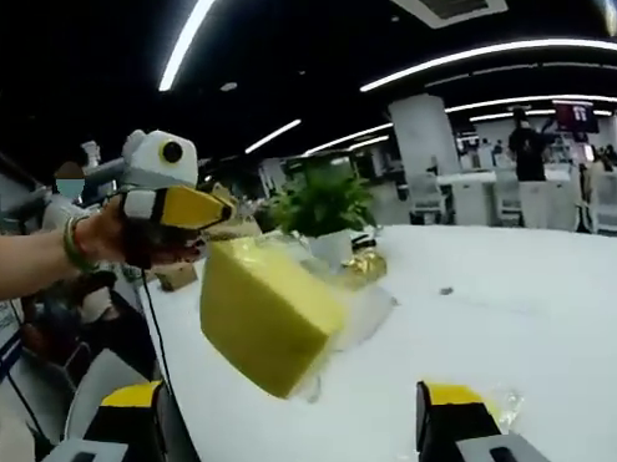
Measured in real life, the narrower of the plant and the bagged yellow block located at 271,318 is the bagged yellow block.
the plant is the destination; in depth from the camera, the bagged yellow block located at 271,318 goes farther
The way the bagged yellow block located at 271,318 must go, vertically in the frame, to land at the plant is up.
